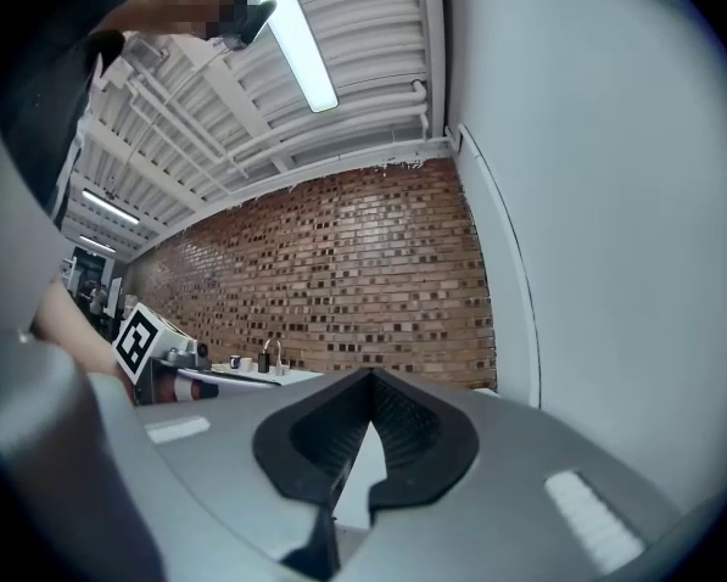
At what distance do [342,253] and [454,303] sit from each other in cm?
81.5

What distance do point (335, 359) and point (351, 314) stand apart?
305mm

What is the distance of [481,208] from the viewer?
0.943 m

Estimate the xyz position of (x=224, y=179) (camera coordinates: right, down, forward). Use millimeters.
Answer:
(-1896, -1464, 1917)

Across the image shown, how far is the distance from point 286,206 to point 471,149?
5.147 ft

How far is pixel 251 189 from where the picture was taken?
171.6 centimetres

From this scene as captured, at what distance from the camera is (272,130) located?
1182 millimetres

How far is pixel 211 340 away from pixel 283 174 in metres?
1.738

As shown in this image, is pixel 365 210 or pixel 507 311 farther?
pixel 365 210

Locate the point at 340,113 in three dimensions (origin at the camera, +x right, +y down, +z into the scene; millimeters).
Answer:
(-217, -1508, 1186)

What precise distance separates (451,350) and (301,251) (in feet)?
4.125

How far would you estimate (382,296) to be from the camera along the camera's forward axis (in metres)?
1.149

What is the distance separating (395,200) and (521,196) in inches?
35.74

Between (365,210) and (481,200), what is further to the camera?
(365,210)

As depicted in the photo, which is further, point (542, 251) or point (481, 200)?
point (481, 200)

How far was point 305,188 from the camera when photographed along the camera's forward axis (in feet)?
5.176

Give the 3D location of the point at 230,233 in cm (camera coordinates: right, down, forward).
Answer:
(-146.7, -61.4, 174.0)

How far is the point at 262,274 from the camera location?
57.38 inches

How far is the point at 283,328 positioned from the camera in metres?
1.287

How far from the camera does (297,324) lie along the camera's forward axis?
1.263 meters

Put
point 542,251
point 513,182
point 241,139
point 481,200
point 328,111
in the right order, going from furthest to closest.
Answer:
point 241,139, point 328,111, point 481,200, point 513,182, point 542,251

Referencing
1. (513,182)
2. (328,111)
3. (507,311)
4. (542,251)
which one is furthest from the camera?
(328,111)

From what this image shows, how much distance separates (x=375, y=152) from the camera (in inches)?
53.29
